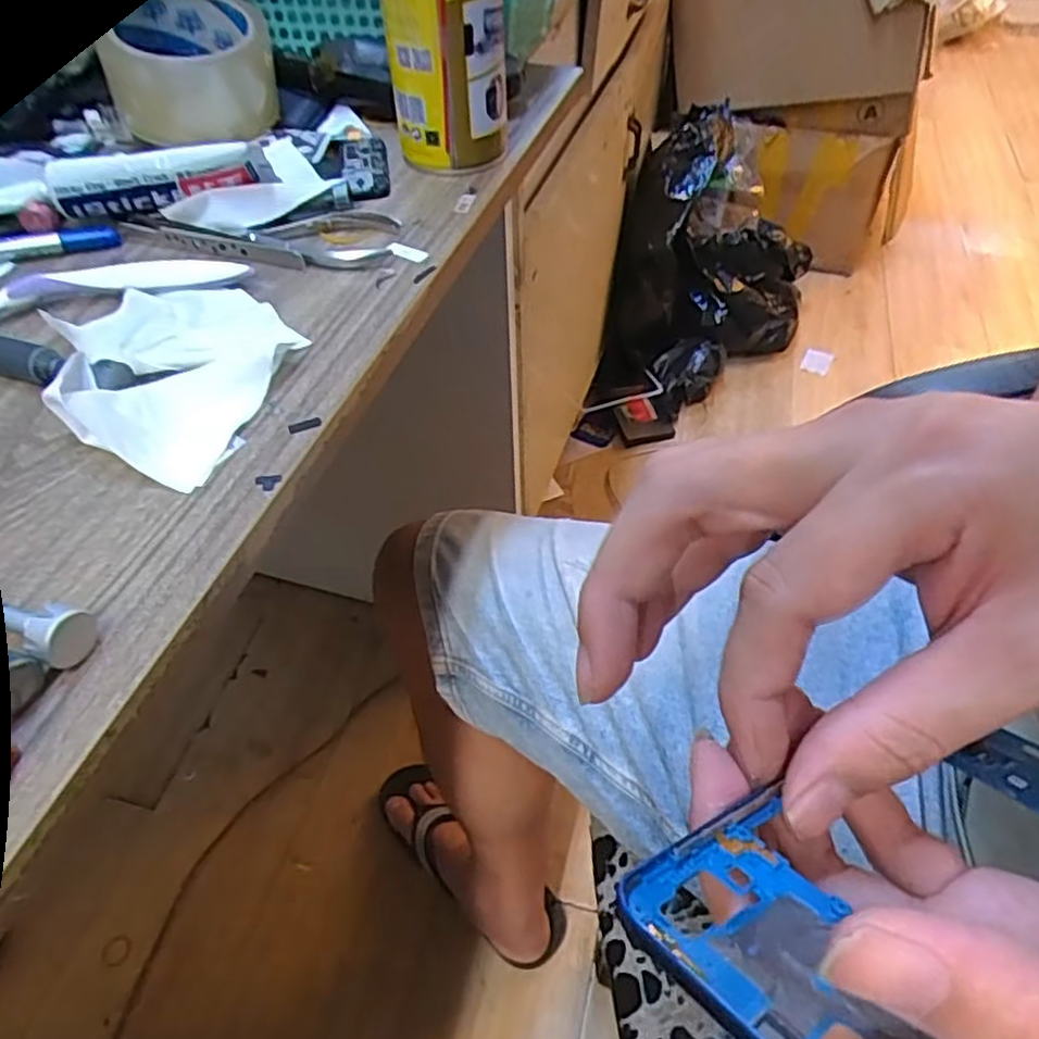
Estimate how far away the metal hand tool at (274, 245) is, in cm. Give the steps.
Edges: (117, 223), (396, 257)
Real size across the line of sight ~ 15.0 cm
Apparent size = sqrt((396 - 117)**2 + (257 - 223)**2) = 281 px
Focal length ~ 760 px
Distance = focal length * real size / apparent size = 760 * 15.0 / 281 = 40.6 cm
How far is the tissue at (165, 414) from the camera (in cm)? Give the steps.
Edges: (43, 401), (308, 341)
Real size across the line of sight ~ 11.8 cm
Apparent size = sqrt((308 - 43)**2 + (401 - 341)**2) = 272 px
Distance = focal length * real size / apparent size = 760 * 11.8 / 272 = 33.0 cm
